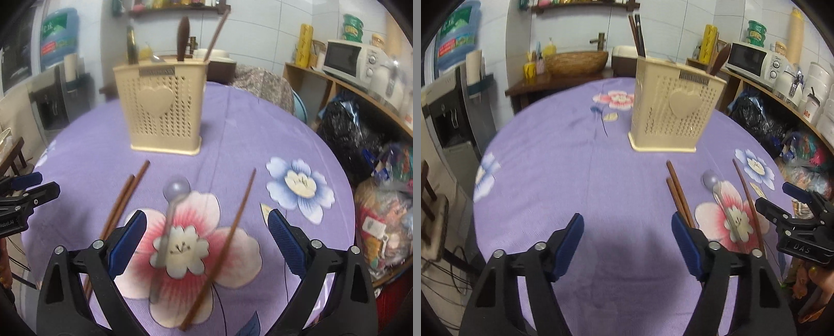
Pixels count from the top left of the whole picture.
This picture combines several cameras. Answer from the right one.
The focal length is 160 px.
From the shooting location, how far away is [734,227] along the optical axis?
183 mm

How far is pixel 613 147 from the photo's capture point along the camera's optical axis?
272 mm

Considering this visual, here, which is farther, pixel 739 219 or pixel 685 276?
pixel 739 219

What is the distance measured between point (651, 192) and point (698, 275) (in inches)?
6.13

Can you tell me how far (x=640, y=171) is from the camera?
24.0 centimetres

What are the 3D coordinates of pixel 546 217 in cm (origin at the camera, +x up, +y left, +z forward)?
(-5.1, 9.7, 16.5)

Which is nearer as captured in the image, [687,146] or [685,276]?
[685,276]

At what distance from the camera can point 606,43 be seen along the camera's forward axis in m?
0.87

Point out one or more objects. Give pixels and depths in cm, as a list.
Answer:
- purple tablecloth (550,181): 20.3 cm

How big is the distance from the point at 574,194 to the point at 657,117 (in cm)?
16.5

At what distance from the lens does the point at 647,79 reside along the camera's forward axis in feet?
0.60

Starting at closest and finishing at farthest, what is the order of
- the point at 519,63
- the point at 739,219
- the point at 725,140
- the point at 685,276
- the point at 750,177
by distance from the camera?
the point at 685,276 → the point at 739,219 → the point at 750,177 → the point at 725,140 → the point at 519,63

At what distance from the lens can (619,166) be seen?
24.1 cm

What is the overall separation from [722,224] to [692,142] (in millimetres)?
162

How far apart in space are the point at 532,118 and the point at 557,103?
10.2cm

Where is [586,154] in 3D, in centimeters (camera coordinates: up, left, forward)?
(3.0, 6.7, 25.0)

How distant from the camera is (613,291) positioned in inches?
4.73

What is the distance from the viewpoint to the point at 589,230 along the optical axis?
164 mm
